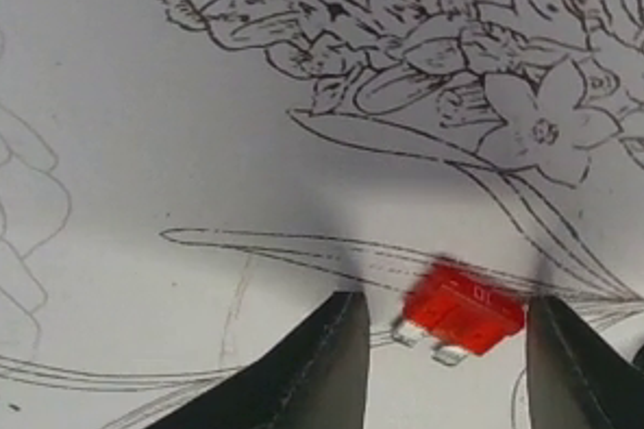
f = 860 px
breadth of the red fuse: 1.9 cm
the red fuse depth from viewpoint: 14.9 cm
